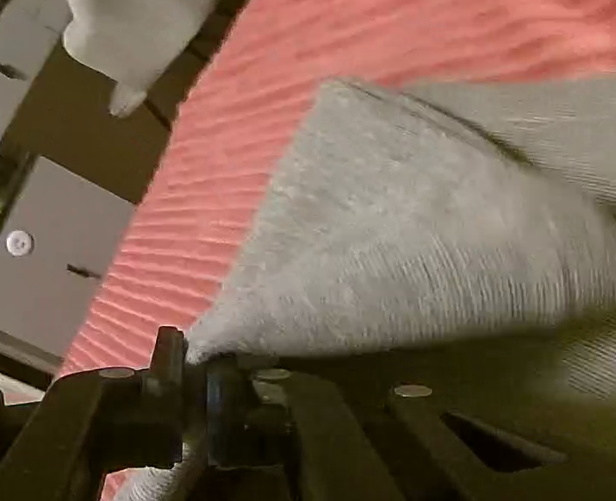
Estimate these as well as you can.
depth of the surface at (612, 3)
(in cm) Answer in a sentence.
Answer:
The estimated depth of the surface at (612, 3) from the camera is 19.5 cm.
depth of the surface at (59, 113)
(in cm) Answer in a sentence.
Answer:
The estimated depth of the surface at (59, 113) from the camera is 131.3 cm.
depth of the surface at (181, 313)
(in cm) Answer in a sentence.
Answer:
The estimated depth of the surface at (181, 313) from the camera is 35.6 cm.
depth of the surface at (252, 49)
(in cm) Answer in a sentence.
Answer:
The estimated depth of the surface at (252, 49) from the camera is 42.4 cm.
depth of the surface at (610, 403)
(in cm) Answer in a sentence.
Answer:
The estimated depth of the surface at (610, 403) from the camera is 14.4 cm.
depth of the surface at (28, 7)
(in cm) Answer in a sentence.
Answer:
The estimated depth of the surface at (28, 7) from the camera is 119.9 cm.
